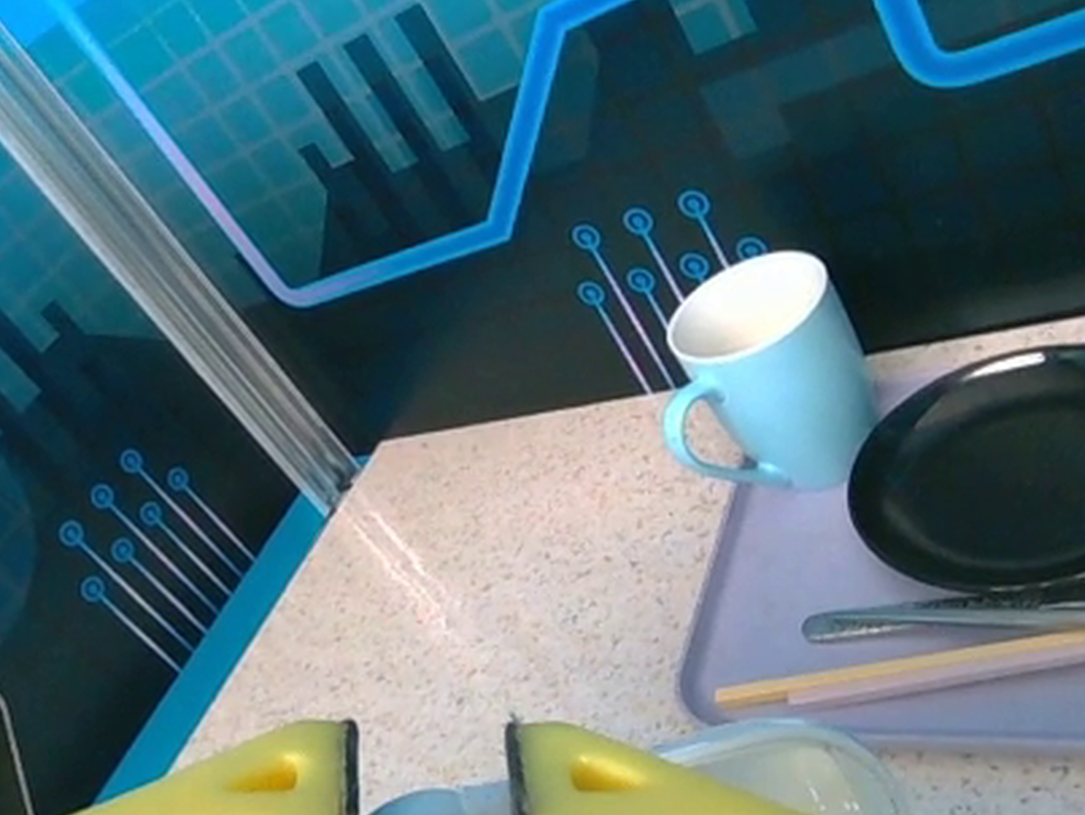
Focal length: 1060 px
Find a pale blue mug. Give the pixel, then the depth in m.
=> 781,365, 0.49 m
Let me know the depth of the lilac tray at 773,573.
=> Approximately 0.52 m.
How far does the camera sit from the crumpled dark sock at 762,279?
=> I can't spot any crumpled dark sock.
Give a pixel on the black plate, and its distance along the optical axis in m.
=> 1037,462, 0.47 m
